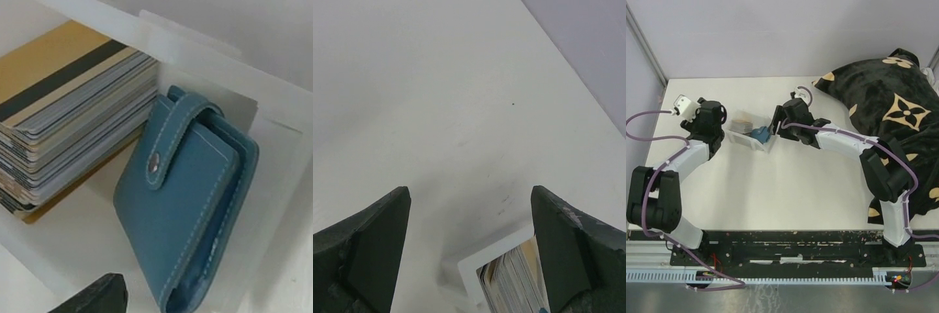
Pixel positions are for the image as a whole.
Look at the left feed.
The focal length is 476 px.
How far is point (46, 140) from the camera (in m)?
0.222
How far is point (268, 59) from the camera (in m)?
0.226
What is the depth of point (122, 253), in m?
0.240
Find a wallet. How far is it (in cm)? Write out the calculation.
Location: (190, 197)
Endpoints: (146, 282), (215, 106)
Span in pixels = √((215 − 146)² + (282 − 106)²) = 189 px
Physical span ≈ 8.2 cm
Depth = focal length × physical span / span in pixels = 476 × 8.2 / 189 = 20.7 cm
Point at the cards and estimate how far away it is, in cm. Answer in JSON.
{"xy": [53, 95], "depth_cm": 22.3}
